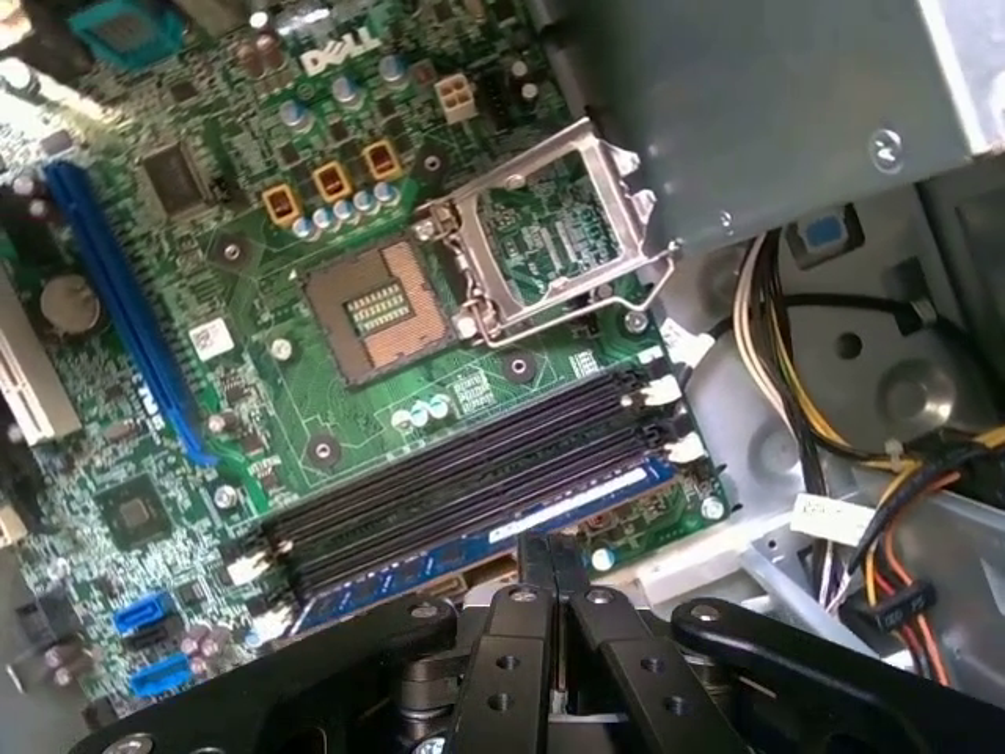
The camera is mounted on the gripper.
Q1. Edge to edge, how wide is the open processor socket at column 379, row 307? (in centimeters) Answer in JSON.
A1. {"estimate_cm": 3.9}

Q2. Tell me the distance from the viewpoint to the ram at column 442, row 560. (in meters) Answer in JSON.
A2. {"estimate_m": 0.198}

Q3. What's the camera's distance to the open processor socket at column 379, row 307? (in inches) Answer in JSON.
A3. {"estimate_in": 8.4}

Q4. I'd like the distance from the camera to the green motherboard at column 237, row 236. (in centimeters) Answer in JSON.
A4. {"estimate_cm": 21.0}

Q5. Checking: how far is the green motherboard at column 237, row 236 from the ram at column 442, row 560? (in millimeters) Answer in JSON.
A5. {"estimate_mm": 128}

